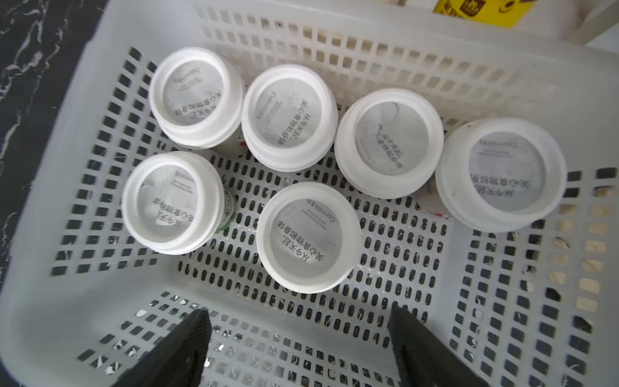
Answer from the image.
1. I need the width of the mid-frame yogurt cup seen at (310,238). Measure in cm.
Just about 7.2 cm.
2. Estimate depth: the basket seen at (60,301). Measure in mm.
152 mm from the camera.
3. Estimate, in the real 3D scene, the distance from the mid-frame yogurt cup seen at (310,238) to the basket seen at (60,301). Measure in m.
Around 0.180 m.
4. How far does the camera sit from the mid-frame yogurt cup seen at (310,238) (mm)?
Its depth is about 151 mm.
